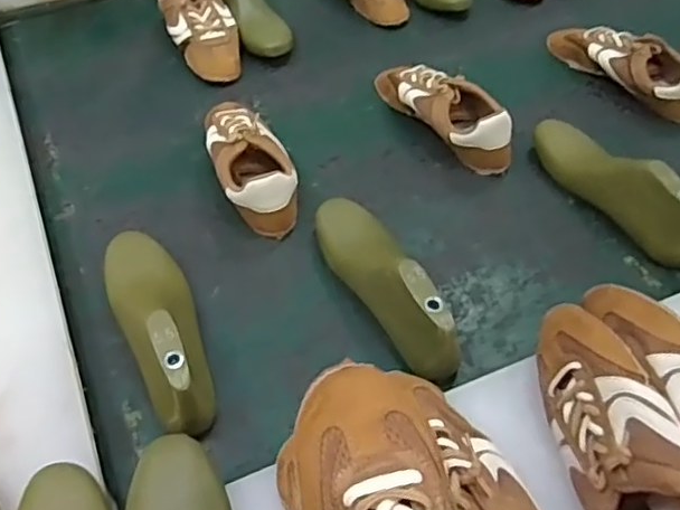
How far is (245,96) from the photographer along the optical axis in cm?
90.5

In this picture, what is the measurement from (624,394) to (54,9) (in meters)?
0.987

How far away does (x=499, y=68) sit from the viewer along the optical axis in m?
0.973

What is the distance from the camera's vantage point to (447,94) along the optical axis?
80.8 cm

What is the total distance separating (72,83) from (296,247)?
0.470 metres

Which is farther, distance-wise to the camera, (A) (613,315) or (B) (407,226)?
(B) (407,226)

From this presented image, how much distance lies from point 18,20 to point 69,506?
0.837 meters

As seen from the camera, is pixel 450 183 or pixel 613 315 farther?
pixel 450 183

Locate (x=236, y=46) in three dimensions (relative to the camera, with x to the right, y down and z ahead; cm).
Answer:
(-14.5, -29.2, 92.8)

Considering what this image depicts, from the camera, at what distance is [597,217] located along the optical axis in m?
0.769

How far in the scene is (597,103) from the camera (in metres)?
0.914

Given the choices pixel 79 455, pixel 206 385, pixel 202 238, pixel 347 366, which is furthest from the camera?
pixel 202 238

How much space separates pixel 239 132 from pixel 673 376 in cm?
48.7

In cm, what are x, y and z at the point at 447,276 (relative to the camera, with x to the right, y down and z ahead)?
(11.2, 2.2, 71.8)

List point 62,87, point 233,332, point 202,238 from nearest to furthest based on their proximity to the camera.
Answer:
point 233,332 → point 202,238 → point 62,87

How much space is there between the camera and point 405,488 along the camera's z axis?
30.7 cm

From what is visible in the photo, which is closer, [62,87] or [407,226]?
[407,226]

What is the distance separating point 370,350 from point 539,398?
6.16 inches

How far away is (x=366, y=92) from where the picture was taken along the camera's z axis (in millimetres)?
916

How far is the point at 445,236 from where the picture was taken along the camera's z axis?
74.4 centimetres

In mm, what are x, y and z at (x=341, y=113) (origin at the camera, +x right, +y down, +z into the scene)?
(2, -187, 887)

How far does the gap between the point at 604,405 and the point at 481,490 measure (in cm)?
11.2

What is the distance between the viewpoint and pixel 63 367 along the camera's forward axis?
59.5 centimetres
